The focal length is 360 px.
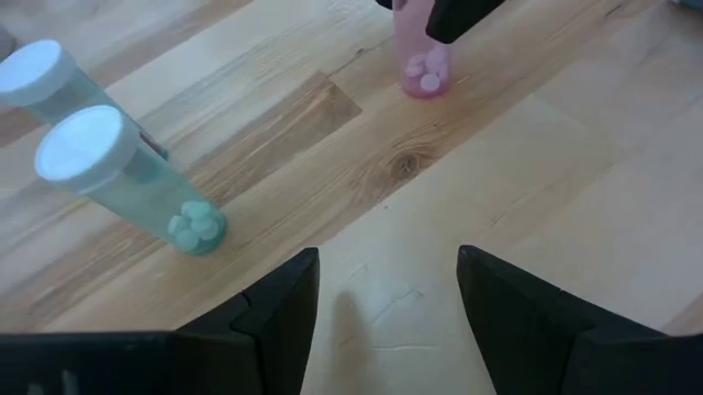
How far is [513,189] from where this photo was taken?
0.433ft

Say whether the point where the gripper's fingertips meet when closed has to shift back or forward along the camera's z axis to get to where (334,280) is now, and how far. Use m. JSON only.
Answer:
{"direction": "forward", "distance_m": 0.018}

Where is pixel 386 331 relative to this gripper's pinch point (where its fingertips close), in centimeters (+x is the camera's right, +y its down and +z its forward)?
(0.0, 2.4, 0.6)

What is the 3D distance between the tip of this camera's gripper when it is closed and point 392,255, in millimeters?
19

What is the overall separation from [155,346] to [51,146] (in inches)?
3.77

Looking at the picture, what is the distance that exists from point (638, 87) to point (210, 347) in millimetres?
178

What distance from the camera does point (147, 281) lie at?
14.3cm

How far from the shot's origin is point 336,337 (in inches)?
4.65

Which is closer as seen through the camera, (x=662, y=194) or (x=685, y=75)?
(x=662, y=194)

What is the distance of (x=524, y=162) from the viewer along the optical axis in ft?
0.447

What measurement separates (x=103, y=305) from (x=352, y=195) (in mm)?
109

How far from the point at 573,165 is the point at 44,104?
193 millimetres

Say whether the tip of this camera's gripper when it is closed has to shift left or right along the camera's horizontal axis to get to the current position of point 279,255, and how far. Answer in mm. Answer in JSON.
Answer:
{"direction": "left", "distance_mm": 39}

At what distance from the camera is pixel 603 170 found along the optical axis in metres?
0.128

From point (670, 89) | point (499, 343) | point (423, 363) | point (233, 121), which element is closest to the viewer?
point (499, 343)

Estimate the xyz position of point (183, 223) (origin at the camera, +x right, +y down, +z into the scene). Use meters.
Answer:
(-0.063, 0.008, 0.131)

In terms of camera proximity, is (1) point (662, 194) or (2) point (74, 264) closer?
(1) point (662, 194)

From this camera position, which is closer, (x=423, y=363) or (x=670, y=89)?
(x=423, y=363)

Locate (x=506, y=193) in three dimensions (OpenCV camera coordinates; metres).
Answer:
(0.056, -0.003, 0.131)

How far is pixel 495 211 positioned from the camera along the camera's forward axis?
12.9 centimetres

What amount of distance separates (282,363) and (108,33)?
0.285 metres

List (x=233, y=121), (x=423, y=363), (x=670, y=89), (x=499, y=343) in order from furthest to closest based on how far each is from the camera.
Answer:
(x=233, y=121) → (x=670, y=89) → (x=423, y=363) → (x=499, y=343)

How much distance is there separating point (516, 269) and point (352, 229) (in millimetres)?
65

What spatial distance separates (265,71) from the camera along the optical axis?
0.194 m

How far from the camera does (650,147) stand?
12.9 cm

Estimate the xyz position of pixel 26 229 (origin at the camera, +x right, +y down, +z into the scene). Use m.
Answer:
(-0.160, 0.014, 0.171)

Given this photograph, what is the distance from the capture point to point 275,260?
0.137 m
